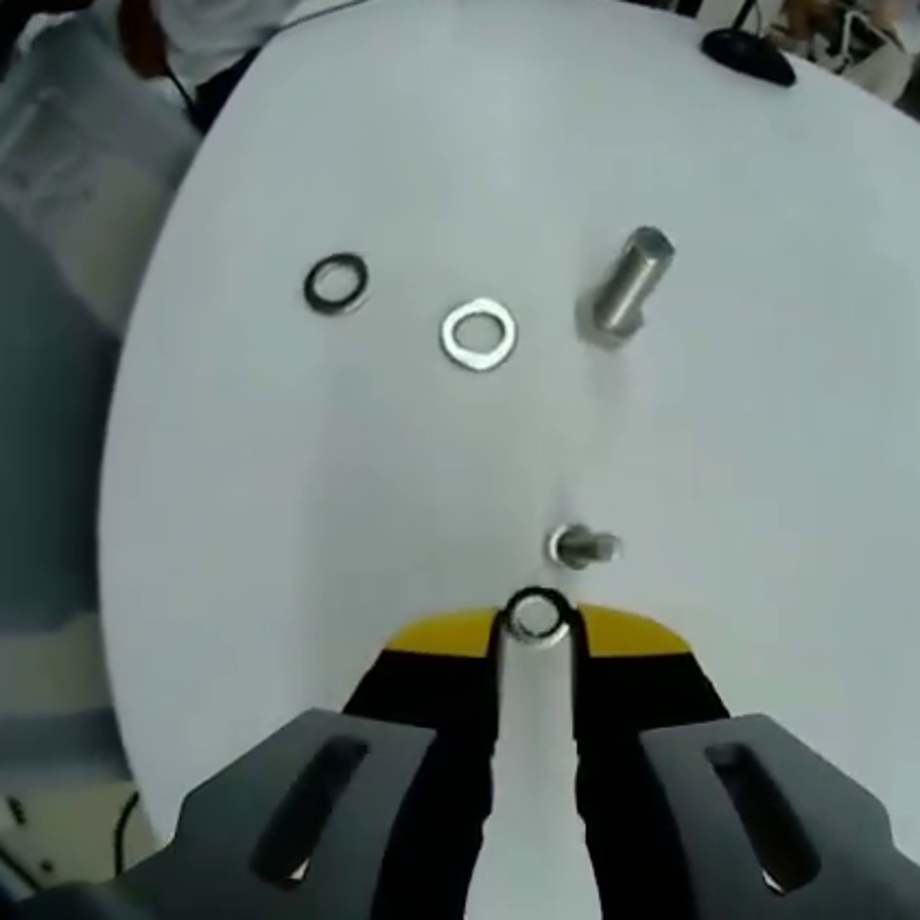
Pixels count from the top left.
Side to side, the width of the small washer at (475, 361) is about 3.4 cm.
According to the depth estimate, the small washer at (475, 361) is 20.5 cm from the camera.
